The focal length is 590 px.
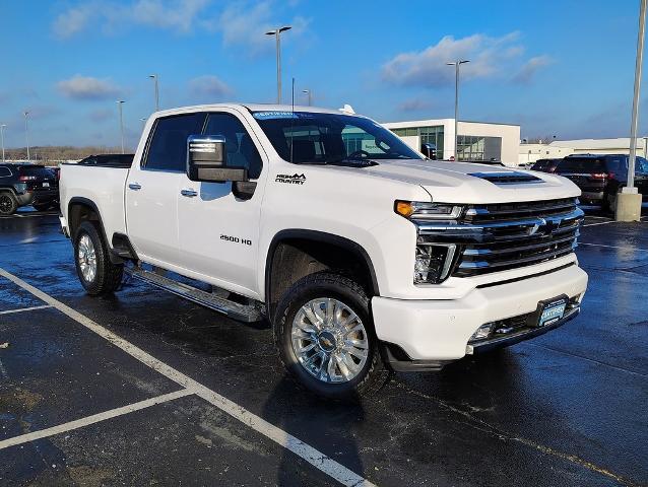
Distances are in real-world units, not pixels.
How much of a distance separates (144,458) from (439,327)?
180 centimetres

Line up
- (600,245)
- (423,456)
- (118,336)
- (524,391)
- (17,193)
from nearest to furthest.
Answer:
(423,456), (524,391), (118,336), (600,245), (17,193)

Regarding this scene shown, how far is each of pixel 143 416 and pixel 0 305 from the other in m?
3.81

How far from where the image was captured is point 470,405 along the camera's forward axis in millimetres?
4008

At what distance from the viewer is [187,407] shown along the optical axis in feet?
12.9

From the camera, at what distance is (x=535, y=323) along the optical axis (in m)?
3.71

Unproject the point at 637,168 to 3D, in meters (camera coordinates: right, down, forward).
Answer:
(9.34, -2.23, 17.56)

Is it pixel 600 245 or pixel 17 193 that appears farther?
pixel 17 193

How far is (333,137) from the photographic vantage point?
5012mm

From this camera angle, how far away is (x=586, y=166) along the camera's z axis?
17.2 m

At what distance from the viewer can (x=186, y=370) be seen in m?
4.61

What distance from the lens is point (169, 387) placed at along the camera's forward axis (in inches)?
169

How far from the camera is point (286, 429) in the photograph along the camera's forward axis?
362 cm

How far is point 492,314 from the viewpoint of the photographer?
11.2 ft

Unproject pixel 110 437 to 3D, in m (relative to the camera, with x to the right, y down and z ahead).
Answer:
(-1.27, 1.16, 3.50)

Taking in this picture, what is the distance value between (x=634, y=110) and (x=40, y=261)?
14.2m

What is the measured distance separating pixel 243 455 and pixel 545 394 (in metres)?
2.22

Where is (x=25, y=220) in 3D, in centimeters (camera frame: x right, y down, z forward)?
(-846, -65, 1672)

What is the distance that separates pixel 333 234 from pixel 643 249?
29.8 feet

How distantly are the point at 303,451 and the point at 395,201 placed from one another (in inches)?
60.0

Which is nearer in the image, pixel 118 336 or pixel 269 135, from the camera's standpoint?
pixel 269 135

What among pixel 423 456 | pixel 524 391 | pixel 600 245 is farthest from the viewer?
pixel 600 245
